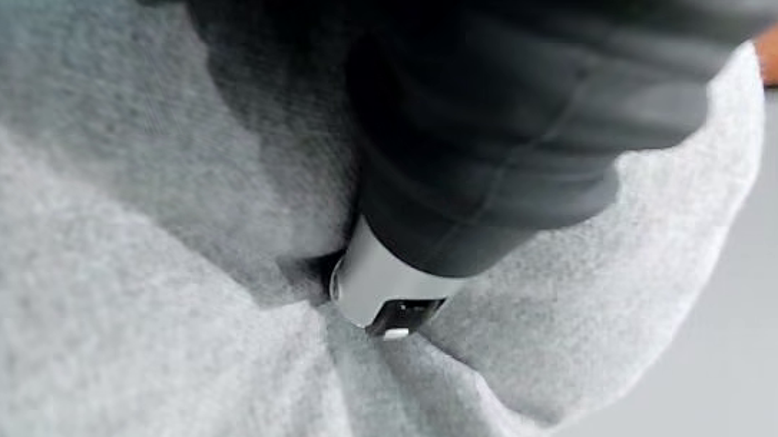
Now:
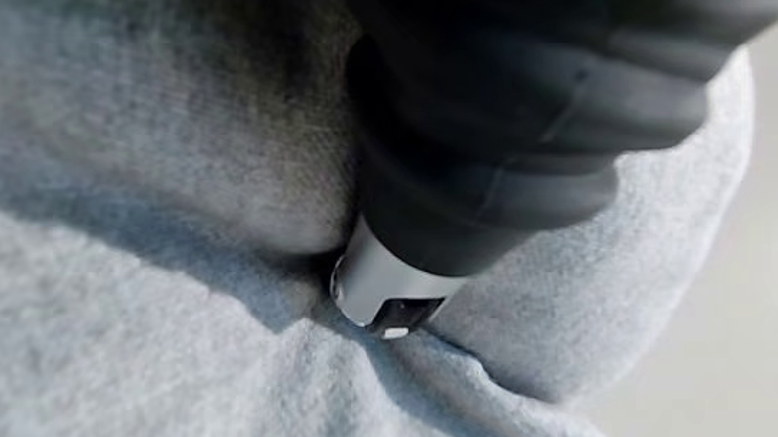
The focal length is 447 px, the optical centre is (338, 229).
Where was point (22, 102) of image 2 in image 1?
[24, 115]
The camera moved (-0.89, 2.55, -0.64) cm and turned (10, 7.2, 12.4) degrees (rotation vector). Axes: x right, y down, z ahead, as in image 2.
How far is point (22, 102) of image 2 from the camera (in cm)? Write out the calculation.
Match in image 1: (24, 115)
Lens distortion: small
Corrected for the turn = (24, 115) rotated by (-10, -7.2, -12.4) degrees = (-73, 269)
Disparity in y = 269 - 102 = 167 px
Pixels from centre = 269 - 229 = 40 px
Depth = (focal length × move down - pixels from centre × move ahead) / disparity = (447 × 2.55 - 40 × (-0.64)) / 167 = (1139.85 - (-25.6)) / 167 = 1165.45 / 167 = 7.0 cm
